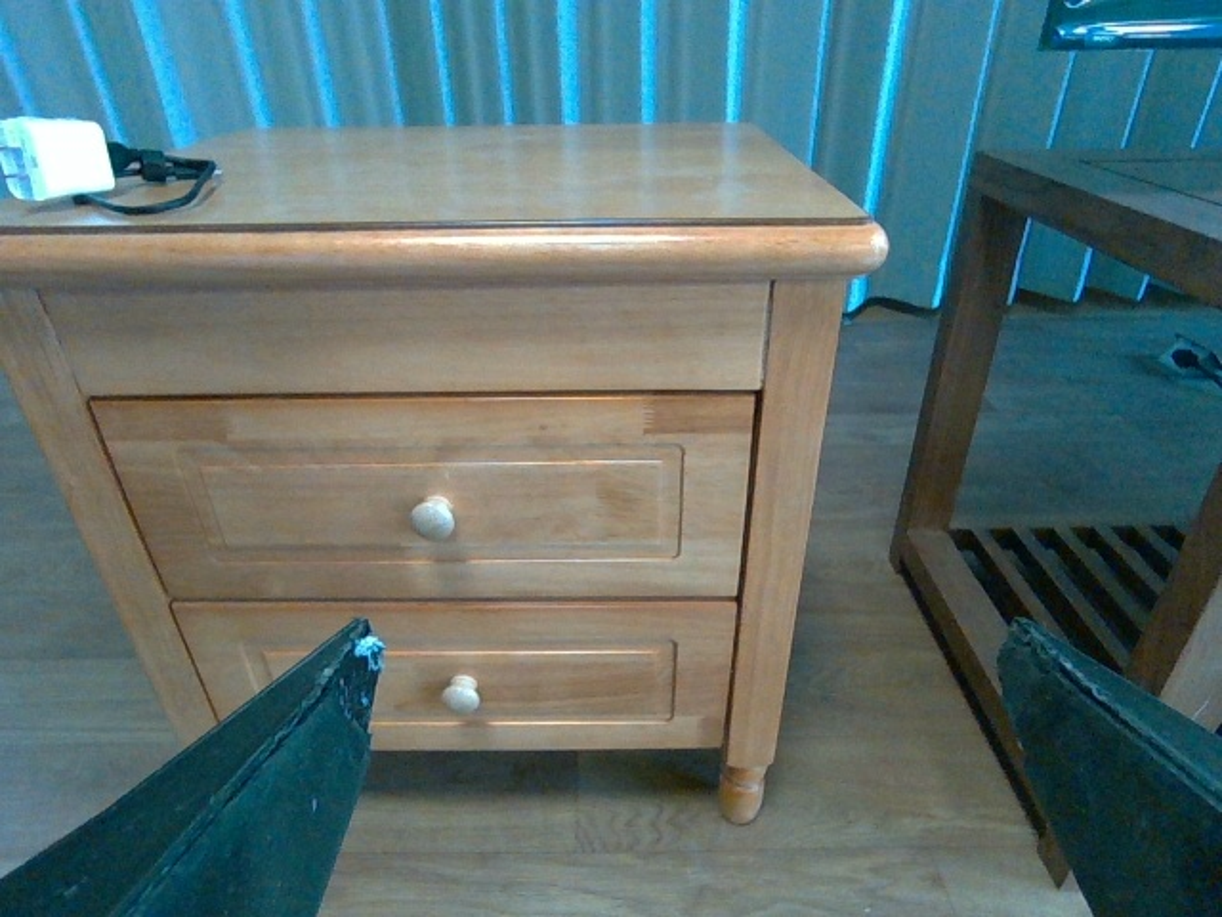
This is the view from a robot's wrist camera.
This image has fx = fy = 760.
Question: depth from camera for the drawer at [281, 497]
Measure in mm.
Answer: Depth: 450 mm.

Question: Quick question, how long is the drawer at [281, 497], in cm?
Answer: It measures roughly 36.7 cm.

